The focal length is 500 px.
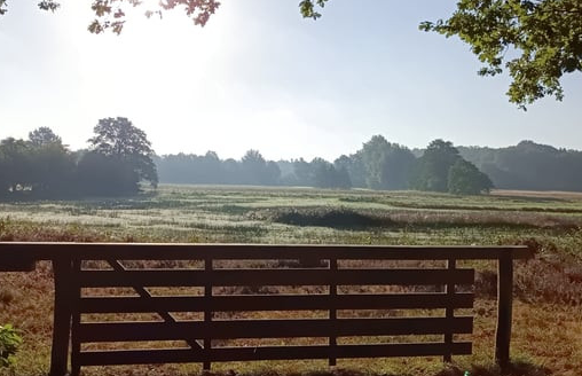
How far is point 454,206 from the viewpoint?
6165cm

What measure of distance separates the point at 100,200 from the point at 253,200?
21390mm

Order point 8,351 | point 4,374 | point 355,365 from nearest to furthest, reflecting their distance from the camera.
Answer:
point 8,351
point 4,374
point 355,365

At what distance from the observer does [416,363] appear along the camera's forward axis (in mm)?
7566

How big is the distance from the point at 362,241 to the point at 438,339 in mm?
16597

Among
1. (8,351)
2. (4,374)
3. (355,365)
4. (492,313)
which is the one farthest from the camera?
(492,313)

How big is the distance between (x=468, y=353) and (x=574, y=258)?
14.4 m

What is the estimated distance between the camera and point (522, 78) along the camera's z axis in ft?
29.1

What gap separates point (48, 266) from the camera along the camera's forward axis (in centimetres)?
1648

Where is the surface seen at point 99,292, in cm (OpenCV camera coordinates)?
(-517, 284, 1379)

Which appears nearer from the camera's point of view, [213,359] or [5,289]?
[213,359]

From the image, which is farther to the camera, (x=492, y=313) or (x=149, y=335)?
(x=492, y=313)

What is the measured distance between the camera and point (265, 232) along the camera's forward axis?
3105 cm

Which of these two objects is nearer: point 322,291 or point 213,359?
point 213,359

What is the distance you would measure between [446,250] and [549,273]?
420 inches

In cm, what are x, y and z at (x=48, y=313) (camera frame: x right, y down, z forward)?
(-511, 266, 1084)

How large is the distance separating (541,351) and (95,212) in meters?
40.5

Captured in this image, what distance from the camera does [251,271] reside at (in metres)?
6.51

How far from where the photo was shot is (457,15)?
864 cm

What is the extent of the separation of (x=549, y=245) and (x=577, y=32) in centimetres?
1654

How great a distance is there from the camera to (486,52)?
8733mm

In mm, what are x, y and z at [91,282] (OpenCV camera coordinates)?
(-2461, 1169, 6302)

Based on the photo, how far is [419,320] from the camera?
7.05 m
